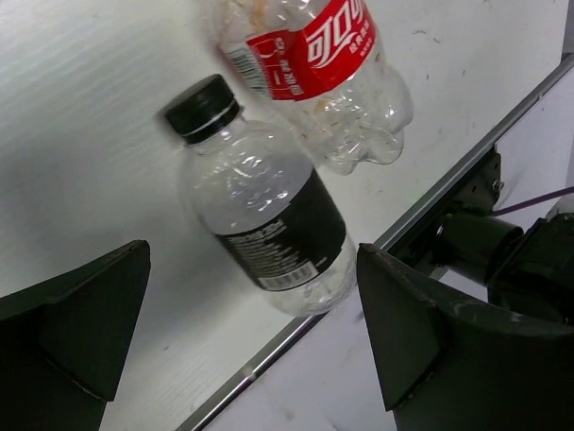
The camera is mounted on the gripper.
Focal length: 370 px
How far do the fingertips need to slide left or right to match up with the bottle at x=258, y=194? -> 2 mm right.
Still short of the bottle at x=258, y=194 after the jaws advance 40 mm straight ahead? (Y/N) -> N.
